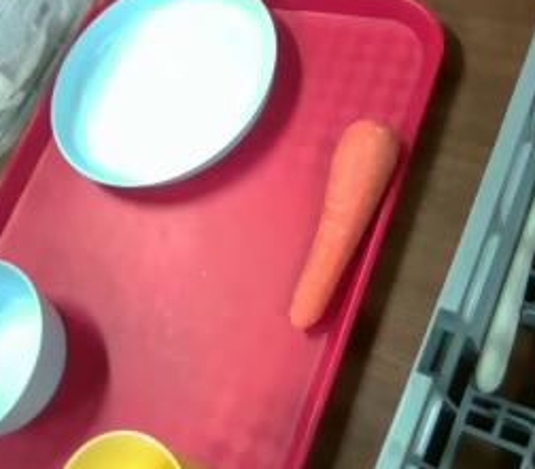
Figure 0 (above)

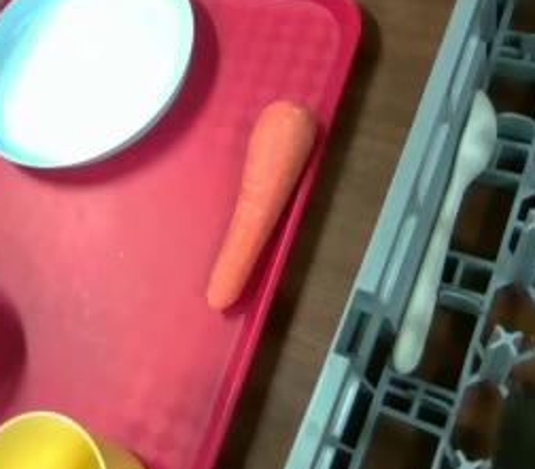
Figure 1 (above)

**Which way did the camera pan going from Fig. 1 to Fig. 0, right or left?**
left

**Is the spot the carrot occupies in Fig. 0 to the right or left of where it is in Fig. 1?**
right

